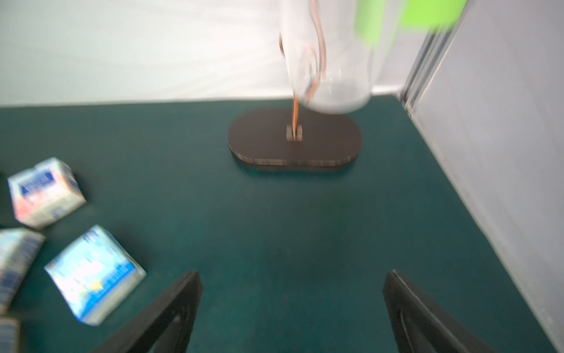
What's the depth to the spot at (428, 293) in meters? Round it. approximately 0.23 meters
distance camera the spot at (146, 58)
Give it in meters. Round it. approximately 0.37 meters
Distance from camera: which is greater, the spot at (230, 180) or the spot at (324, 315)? the spot at (230, 180)
